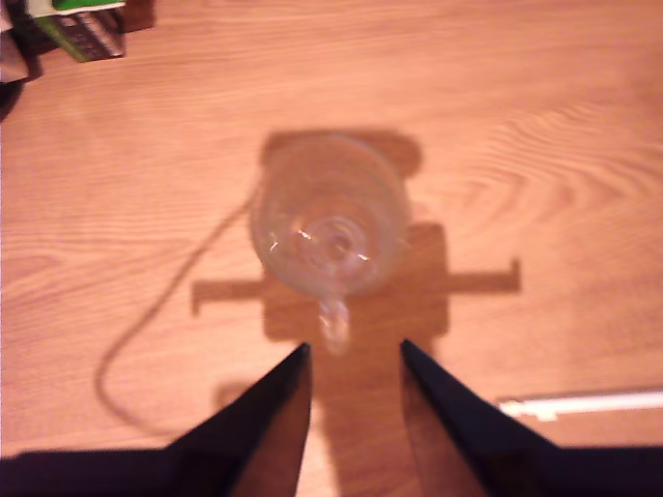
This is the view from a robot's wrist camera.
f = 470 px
- What distance is pixel <99, 197> from the camera at, in cm? Return JSON.
- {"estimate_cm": 29}
- Not the pixel distance, the real one: how far is pixel <426, 398> from pixel <214, 440>, in cm? Return JSON.
- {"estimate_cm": 4}
- Who's farther from the camera here, pixel <426, 398> or pixel <22, 315>? Return JSON.
- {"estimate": "pixel <22, 315>"}
- Give me the depth of pixel <214, 440>. In cm, please. Return JSON.
- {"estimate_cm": 8}
- how far away is pixel <32, 375> from the camera in this shot
In cm, please. Return JSON.
- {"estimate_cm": 28}
- For this image, determine the depth of pixel <57, 87>. In cm, please. Return JSON.
- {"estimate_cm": 30}
- What is the distance between the camera and pixel <607, 363>, in cm? Return JSON.
- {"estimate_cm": 27}
